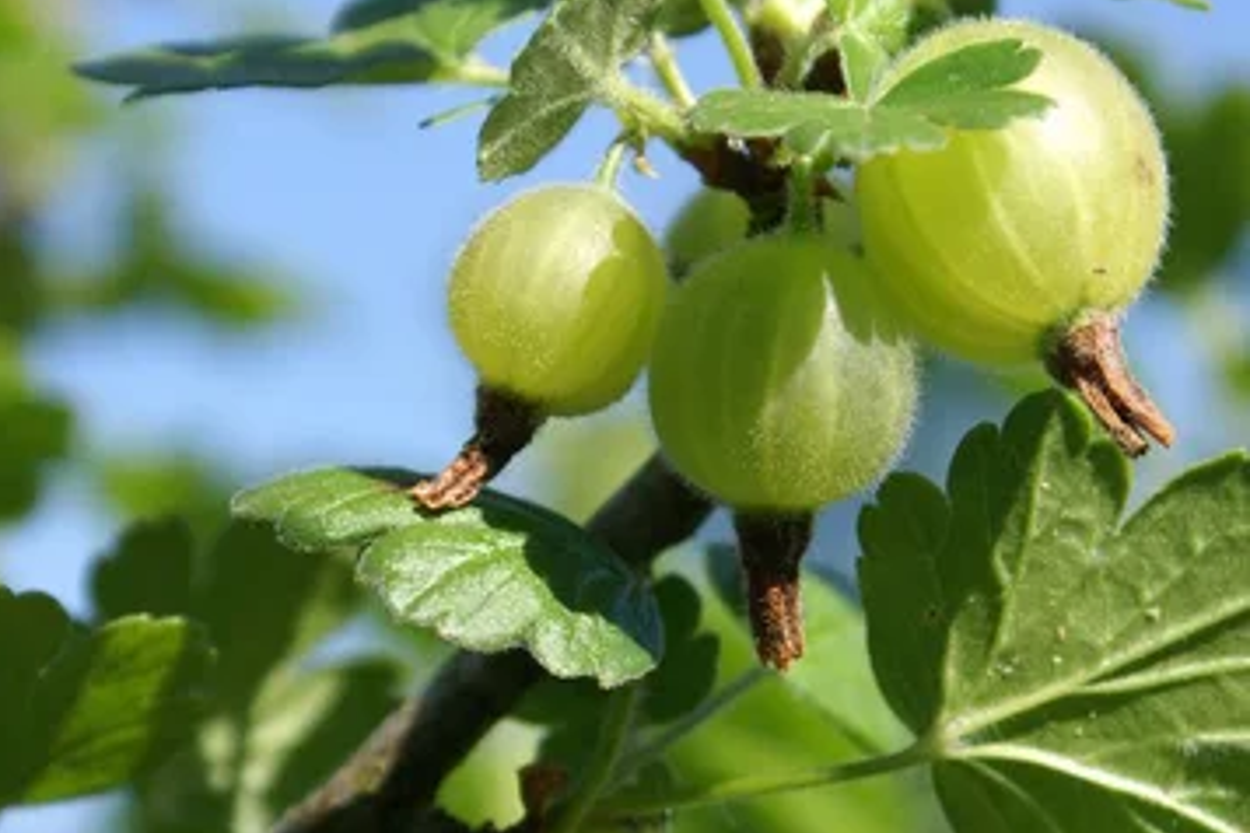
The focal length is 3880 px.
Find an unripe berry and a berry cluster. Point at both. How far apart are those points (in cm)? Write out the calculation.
Unripe berry: pixel (1031, 225), depth ≈ 16.5 cm
Berry cluster: pixel (828, 309), depth ≈ 16.8 cm
Difference across the image ≈ 0.9 cm
Depth difference = 16.8 - 16.5 = 0.3 cm
Distance = sqrt(difference across the image^2 + depth difference^2) = sqrt(0.9^2 + 0.3^2) = 0.9 cm
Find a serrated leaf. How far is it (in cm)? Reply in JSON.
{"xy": [358, 36], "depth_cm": 18.9}
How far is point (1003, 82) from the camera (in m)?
0.158
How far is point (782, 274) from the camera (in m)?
0.167
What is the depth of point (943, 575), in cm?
17.8
